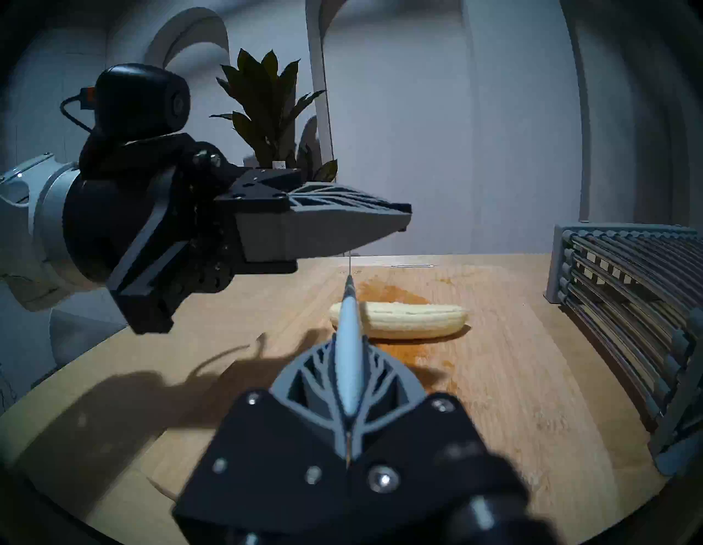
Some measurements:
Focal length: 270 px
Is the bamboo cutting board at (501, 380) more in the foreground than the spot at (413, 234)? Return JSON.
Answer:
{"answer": true}
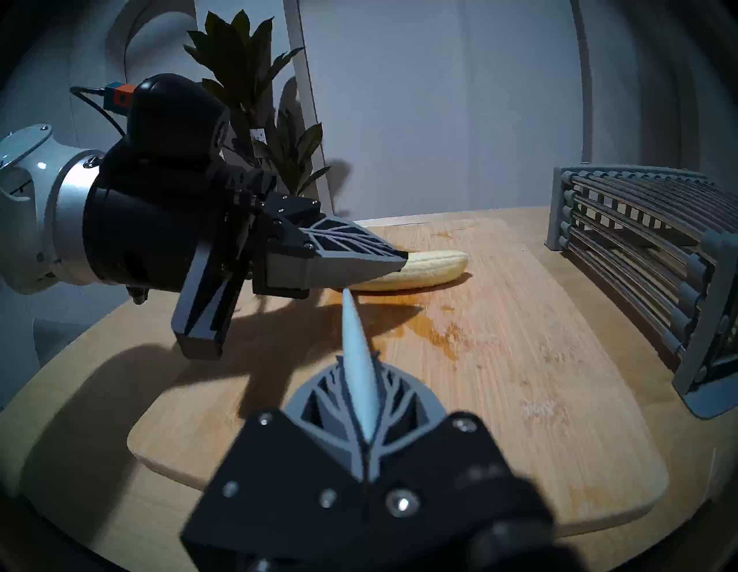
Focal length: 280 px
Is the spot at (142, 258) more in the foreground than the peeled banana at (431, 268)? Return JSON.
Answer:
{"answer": true}
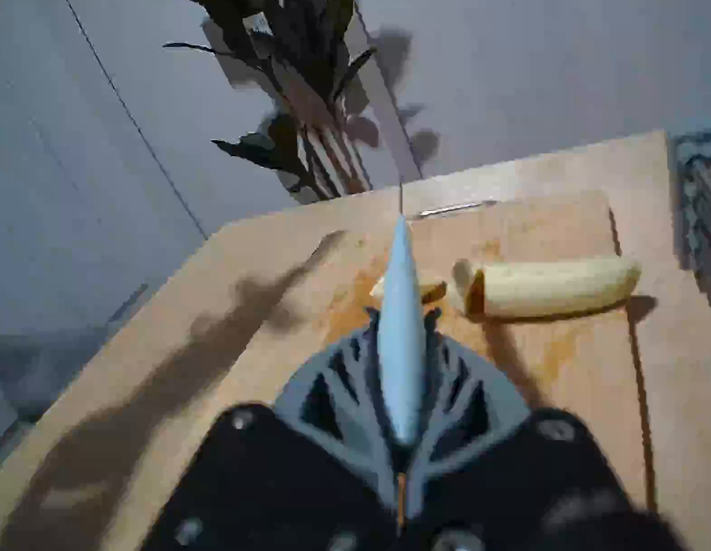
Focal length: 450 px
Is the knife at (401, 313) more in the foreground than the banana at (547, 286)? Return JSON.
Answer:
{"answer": true}
